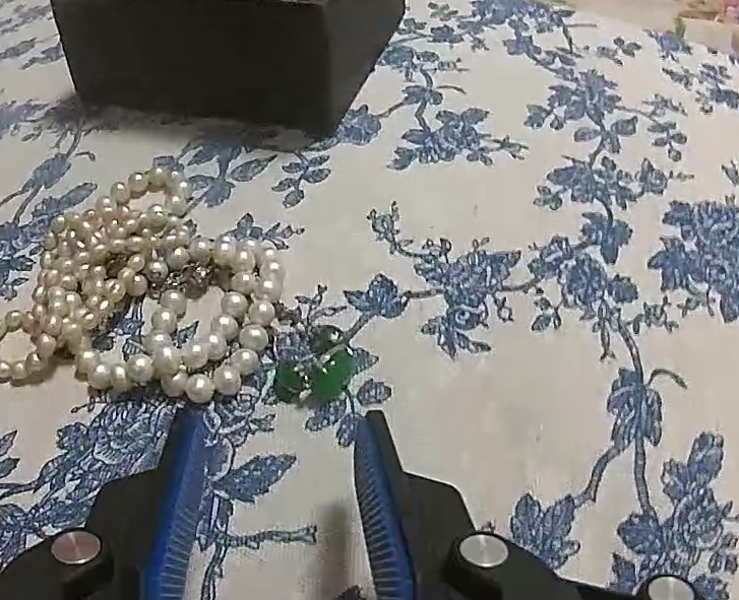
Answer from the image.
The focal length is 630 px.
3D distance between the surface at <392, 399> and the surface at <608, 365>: 6.3 centimetres
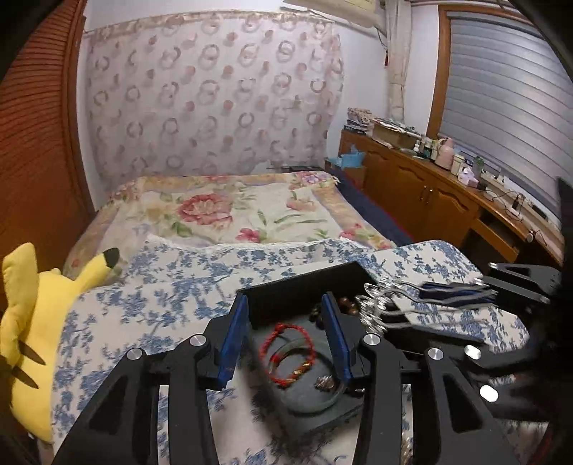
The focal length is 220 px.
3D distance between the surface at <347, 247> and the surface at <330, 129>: 176.3 centimetres
